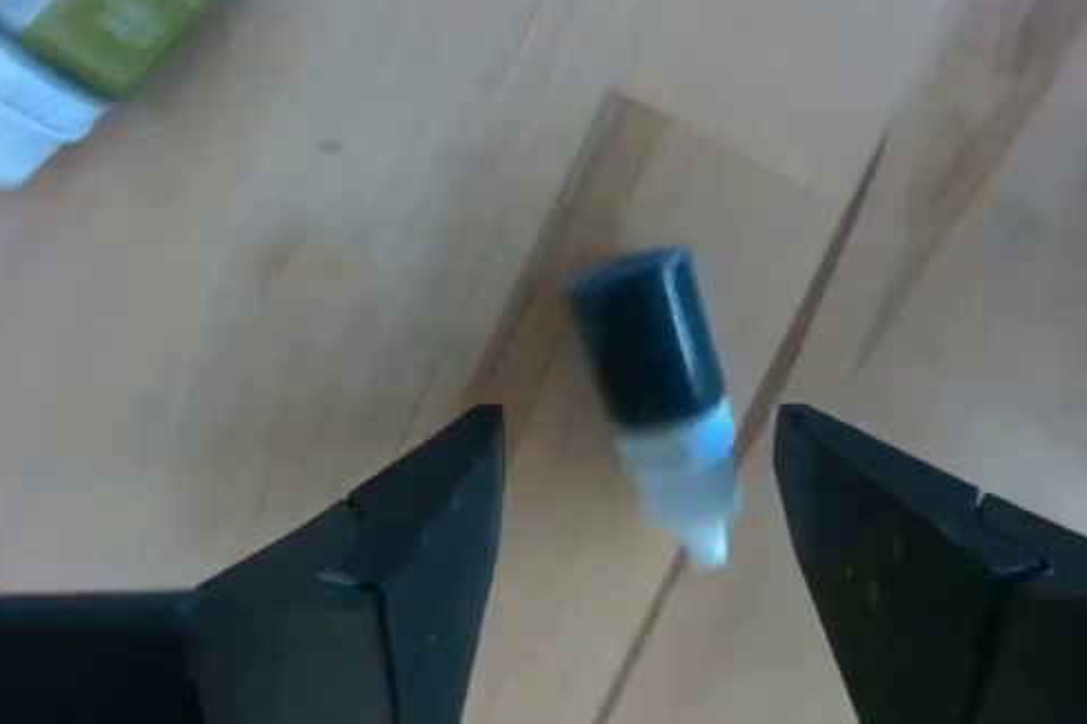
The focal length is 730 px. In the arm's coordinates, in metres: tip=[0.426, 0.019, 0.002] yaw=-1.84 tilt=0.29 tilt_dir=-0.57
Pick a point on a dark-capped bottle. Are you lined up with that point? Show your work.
Dark-capped bottle: pixel (659, 396)
Going straight down, the gripper lands at: (659, 446)
Offset right in the image ≈ -0.001 m
Offset up in the image ≈ 0.009 m
Image right, in the arm's axes = (cos(yaw), sin(yaw)) = (cos(-1.84), sin(-1.84)) = (-0.266, -0.964)
Image up, in the arm's axes = (-sin(yaw), cos(yaw)) = (0.964, -0.266)
Move = offset right * image right + offset up * image up = -0.001 * (-0.266, -0.964) + 0.009 * (0.964, -0.266) = (0.009, -0.001) m
Goal = tip + move = (0.426, 0.019) + (0.009, -0.001) = (0.435, 0.018) m
Distance to move = sqrt(0.009^2 + (-0.001)^2) = 0.009 m
Lined up (within 0.02 m)? 0.009 < 0.02, so yes
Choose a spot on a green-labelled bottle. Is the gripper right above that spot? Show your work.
Green-labelled bottle: pixel (56, 21)
Going straight down, the gripper lands at: (659, 446)
Offset right in the image ≈ -0.076 m
Offset up in the image ≈ 0.056 m
Image right, in the arm's axes = (cos(yaw), sin(yaw)) = (cos(-1.84), sin(-1.84)) = (-0.266, -0.964)
Image up, in the arm's axes = (-sin(yaw), cos(yaw)) = (0.964, -0.266)
Move = offset right * image right + offset up * image up = -0.076 * (-0.266, -0.964) + 0.056 * (0.964, -0.266) = (0.074, 0.058) m
Goal = tip + move = (0.426, 0.019) + (0.074, 0.058) = (0.500, 0.077) m
Distance to move = sqrt(0.074^2 + 0.058^2) = 0.094 m
Lined up (within 0.02 m)? 0.094 >= 0.02, so no
